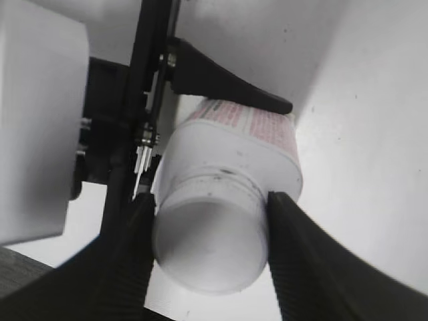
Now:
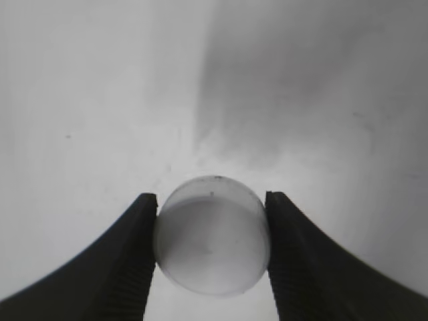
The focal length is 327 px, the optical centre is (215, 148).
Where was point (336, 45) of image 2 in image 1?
out of view
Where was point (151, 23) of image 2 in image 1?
out of view
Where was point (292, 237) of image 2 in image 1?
on the gripper
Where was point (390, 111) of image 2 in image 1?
out of view
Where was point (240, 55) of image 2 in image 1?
out of view
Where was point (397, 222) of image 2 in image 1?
out of view
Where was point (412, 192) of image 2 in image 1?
out of view
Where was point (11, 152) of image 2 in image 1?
[381, 166]
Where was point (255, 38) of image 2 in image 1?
out of view
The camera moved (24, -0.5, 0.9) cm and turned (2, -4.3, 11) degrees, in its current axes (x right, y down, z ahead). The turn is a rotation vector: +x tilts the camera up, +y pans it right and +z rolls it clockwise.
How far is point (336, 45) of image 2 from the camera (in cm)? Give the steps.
Match in image 1: out of view, so can't triangulate
Depth ≈ 13.6 cm
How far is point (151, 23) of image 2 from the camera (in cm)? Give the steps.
Match in image 1: out of view, so can't triangulate
Depth ≈ 14.9 cm
